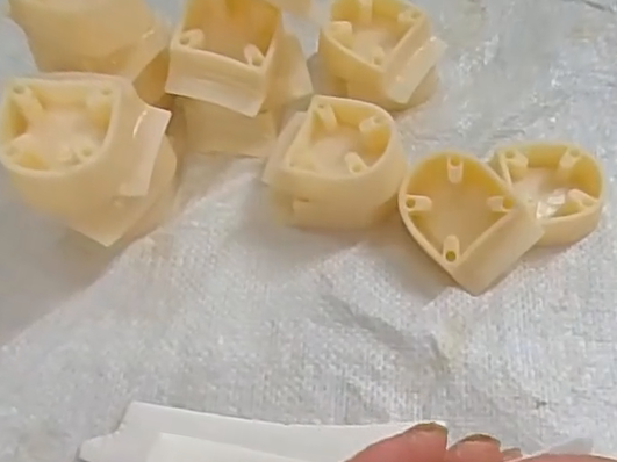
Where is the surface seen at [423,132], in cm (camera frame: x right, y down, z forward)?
(6.1, -5.2, 34.3)

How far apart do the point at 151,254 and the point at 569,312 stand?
0.197 meters

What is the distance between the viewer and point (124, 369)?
28.7 cm

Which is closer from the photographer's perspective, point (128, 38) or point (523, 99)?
point (128, 38)

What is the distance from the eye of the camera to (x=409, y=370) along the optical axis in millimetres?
283

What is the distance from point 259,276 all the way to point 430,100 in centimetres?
13.8

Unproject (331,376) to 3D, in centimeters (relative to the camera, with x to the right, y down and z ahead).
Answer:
(1.0, 6.3, 28.4)

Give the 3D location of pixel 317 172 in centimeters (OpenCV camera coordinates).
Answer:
(0.4, -2.6, 29.5)

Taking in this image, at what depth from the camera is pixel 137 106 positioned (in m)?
0.288

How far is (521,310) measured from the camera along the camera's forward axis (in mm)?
296

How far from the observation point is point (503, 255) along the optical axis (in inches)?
11.59

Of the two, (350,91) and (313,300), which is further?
(350,91)

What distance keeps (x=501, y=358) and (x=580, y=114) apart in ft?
0.486

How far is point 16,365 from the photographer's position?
28.7cm

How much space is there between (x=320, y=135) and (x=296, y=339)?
0.097 metres

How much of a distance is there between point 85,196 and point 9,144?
33mm

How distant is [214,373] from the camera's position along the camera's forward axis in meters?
0.285

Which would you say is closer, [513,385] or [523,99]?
[513,385]

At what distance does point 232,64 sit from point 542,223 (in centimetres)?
15.9

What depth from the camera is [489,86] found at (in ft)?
1.171

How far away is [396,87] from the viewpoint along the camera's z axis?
1.077 feet
